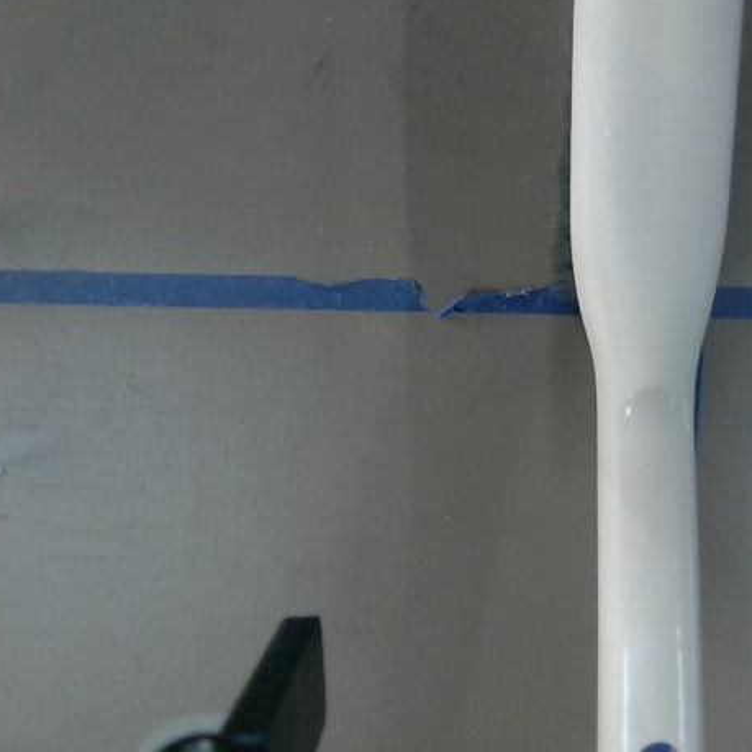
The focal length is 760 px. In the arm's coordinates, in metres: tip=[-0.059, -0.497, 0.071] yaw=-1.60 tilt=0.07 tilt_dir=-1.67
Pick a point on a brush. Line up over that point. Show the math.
Brush: at (656, 27)
Where the gripper would land: (504, 515)
Offset right in the image ~ 0.032 m
Offset up in the image ~ 0.131 m
Image right, in the arm's axes = (cos(yaw), sin(yaw)) = (cos(-1.60), sin(-1.60)) = (-0.029, -1.000)
Image up, in the arm's axes = (-sin(yaw), cos(yaw)) = (1.000, -0.029)
Move = offset right * image right + offset up * image up = 0.032 * (-0.029, -1.000) + 0.131 * (1.000, -0.029) = (0.130, -0.036) m
Target = tip + move = (-0.059, -0.497) + (0.130, -0.036) = (0.071, -0.533) m
Distance to move = sqrt(0.130**2 + (-0.036)**2) = 0.135 m
Lined up to begin with (within 0.02 m)? 0.135 >= 0.02, so no
